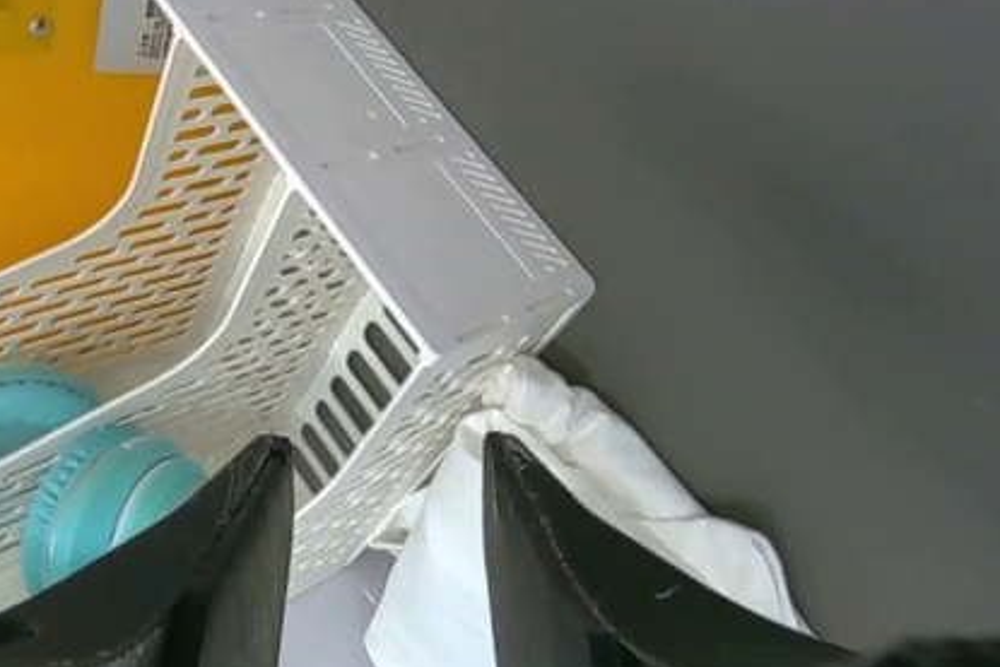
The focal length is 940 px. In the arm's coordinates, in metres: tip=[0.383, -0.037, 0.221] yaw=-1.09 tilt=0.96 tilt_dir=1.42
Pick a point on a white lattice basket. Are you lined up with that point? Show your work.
White lattice basket: at (314, 268)
Where the gripper would land if it went straight down: (907, 238)
Error right in the picture ≈ -0.208 m
Error up in the picture ≈ -0.044 m
Picture right, in the arm's axes = (cos(yaw), sin(yaw)) = (cos(-1.09), sin(-1.09)) = (0.462, -0.887)
Picture up, in the arm's axes = (-sin(yaw), cos(yaw)) = (0.887, 0.462)
Move = error right · picture right + error up · picture up = -0.208 · (0.462, -0.887) + (-0.044) · (0.887, 0.462) = (-0.135, 0.164) m
New position = tip + move = (0.383, -0.037) + (-0.135, 0.164) = (0.248, 0.127) m
Distance to move = √((-0.135)² + 0.164²) = 0.212 m
Lined up (within 0.02 m)? 0.212 ≥ 0.02, so no
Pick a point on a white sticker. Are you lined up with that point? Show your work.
White sticker: at (133, 27)
Where the gripper would land if it went straight down: (907, 238)
Error right in the picture ≈ -0.270 m
Error up in the picture ≈ 0.053 m
Picture right, in the arm's axes = (cos(yaw), sin(yaw)) = (cos(-1.09), sin(-1.09)) = (0.462, -0.887)
Picture up, in the arm's axes = (-sin(yaw), cos(yaw)) = (0.887, 0.462)
Move = error right · picture right + error up · picture up = -0.270 · (0.462, -0.887) + 0.053 · (0.887, 0.462) = (-0.078, 0.264) m
New position = tip + move = (0.383, -0.037) + (-0.078, 0.264) = (0.305, 0.227) m
Distance to move = √((-0.078)² + 0.264²) = 0.275 m
Lined up (within 0.02 m)? 0.275 ≥ 0.02, so no
